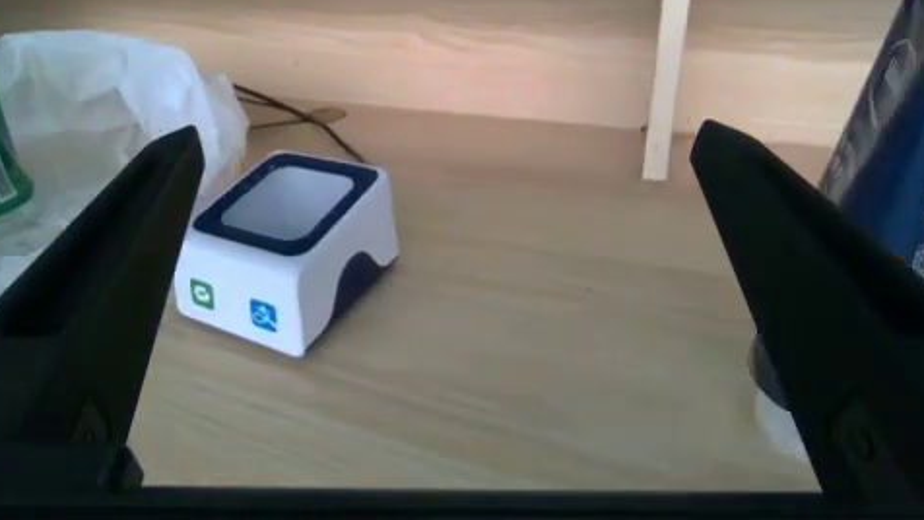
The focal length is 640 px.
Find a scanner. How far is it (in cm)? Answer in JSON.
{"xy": [280, 253], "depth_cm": 35.6}
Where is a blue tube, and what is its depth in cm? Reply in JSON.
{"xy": [895, 113], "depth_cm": 20.5}
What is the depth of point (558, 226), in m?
0.480
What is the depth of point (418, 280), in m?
0.432
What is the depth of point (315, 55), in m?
0.744
